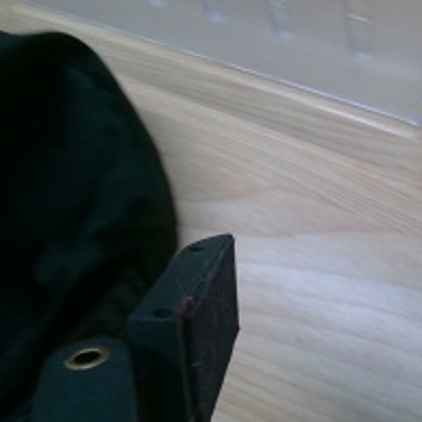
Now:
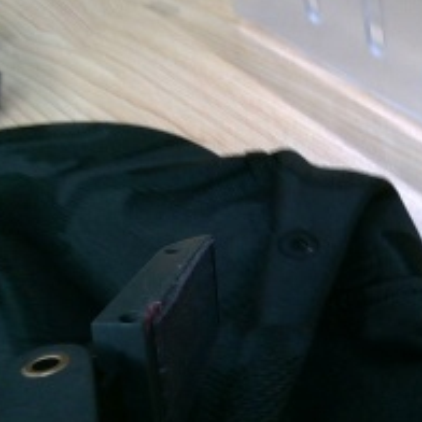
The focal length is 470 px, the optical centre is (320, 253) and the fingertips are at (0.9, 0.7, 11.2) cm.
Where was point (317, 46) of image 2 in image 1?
[90, 9]
